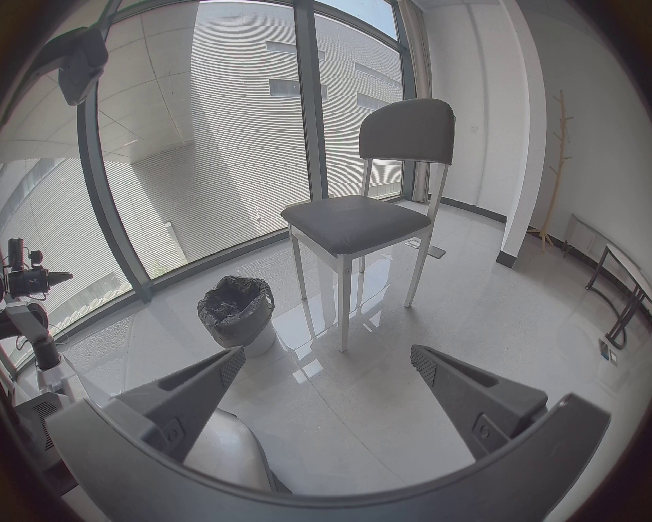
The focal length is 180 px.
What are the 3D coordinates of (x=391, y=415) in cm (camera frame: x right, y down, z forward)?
(19.5, 44.7, 39.1)

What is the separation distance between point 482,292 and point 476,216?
1.396 m

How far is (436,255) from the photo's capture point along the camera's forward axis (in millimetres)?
1012

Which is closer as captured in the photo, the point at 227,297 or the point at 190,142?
the point at 227,297

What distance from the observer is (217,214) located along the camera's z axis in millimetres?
1022

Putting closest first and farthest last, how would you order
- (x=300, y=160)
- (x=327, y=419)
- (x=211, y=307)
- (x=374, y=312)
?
(x=327, y=419), (x=211, y=307), (x=374, y=312), (x=300, y=160)

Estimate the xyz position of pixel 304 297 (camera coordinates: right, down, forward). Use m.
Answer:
(-0.097, 0.167, 0.816)

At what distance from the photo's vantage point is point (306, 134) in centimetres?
111.9

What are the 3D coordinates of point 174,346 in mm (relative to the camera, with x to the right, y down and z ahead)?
(-655, 367, 568)

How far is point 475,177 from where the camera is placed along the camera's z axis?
150.1 centimetres

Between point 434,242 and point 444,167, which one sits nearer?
point 444,167

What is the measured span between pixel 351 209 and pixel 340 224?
0.422ft

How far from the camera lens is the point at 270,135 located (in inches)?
39.99

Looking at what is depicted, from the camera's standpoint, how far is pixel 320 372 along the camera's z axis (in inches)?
20.76

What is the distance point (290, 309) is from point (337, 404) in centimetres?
43.9

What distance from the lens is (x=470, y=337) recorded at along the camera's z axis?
54.2 cm

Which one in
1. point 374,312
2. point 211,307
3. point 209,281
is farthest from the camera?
point 209,281

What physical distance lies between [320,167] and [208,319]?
3.864ft

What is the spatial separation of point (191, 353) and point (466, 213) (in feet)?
8.626

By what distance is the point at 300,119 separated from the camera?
1083 mm

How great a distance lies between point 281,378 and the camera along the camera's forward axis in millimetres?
512

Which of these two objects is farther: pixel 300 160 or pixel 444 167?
pixel 300 160

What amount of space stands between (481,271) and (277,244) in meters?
1.376
